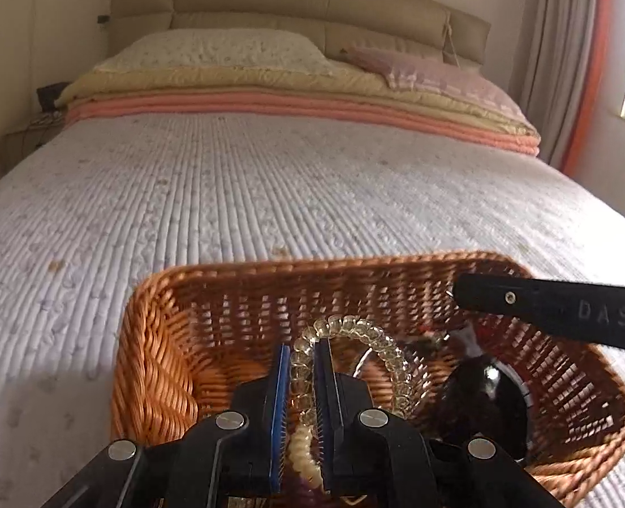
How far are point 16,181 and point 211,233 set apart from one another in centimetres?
40.1

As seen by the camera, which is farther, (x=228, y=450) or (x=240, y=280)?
(x=240, y=280)

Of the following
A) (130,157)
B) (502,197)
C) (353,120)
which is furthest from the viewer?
(353,120)

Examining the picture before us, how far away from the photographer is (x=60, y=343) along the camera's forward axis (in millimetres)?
198

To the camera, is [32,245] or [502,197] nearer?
[32,245]

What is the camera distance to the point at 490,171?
803 millimetres

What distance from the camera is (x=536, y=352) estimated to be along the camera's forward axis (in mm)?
219

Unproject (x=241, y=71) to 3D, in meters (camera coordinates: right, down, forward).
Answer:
(-0.196, -0.515, 0.871)

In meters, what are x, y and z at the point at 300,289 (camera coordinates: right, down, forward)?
(-0.008, 0.021, 0.212)

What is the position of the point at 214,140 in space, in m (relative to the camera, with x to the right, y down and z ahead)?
(-0.193, -0.227, 0.645)

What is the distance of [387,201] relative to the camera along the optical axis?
490 millimetres

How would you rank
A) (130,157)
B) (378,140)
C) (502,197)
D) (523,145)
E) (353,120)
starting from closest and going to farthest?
(130,157) < (502,197) < (378,140) < (353,120) < (523,145)

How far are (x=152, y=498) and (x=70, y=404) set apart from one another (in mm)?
153

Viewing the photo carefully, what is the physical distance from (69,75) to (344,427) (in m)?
1.92

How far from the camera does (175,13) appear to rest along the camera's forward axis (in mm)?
1129

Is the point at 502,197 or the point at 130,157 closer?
the point at 130,157

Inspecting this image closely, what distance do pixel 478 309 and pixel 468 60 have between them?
1896mm

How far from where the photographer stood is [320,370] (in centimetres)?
10.9

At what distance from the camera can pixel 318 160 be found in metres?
0.60

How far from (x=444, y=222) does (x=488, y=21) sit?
1.94 m

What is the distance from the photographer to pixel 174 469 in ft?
0.19

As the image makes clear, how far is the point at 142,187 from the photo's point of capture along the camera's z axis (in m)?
0.42

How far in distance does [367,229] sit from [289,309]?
0.21m
